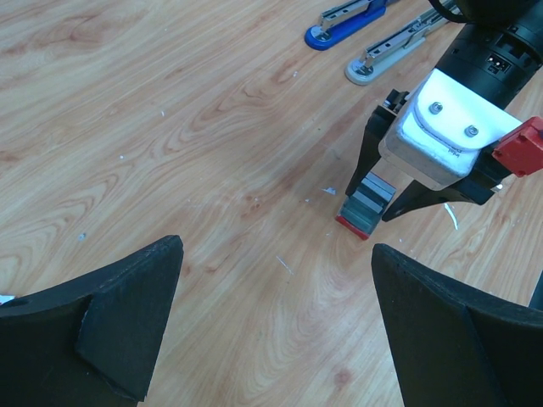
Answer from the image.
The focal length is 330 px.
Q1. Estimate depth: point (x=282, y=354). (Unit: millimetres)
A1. 270mm

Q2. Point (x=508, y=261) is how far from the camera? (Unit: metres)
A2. 0.347m

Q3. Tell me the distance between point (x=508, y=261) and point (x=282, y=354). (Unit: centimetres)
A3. 26.1cm

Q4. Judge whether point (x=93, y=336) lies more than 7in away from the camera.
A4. no

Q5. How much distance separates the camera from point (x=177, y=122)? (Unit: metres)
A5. 0.344m

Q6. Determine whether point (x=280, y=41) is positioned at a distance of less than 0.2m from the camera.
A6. no

